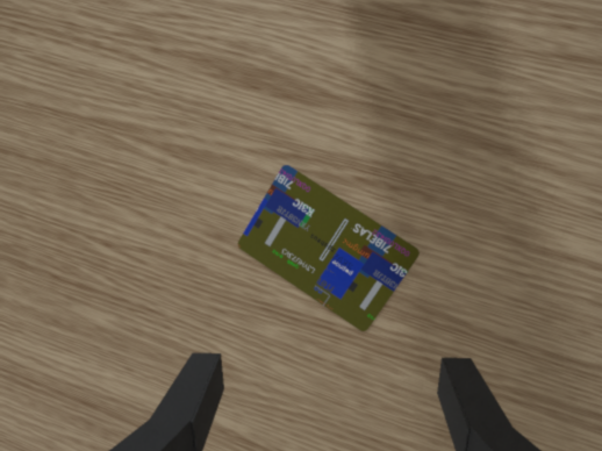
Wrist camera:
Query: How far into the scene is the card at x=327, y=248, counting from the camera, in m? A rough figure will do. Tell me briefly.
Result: I'd estimate 0.23 meters.
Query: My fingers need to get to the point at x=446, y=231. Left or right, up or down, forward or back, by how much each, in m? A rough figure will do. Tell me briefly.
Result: To get to the point at x=446, y=231: 0.06 meters right, 0.00 meters up and 0.11 meters forward.
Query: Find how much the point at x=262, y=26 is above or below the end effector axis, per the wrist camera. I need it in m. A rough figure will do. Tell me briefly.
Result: You need 0.10 meters up.
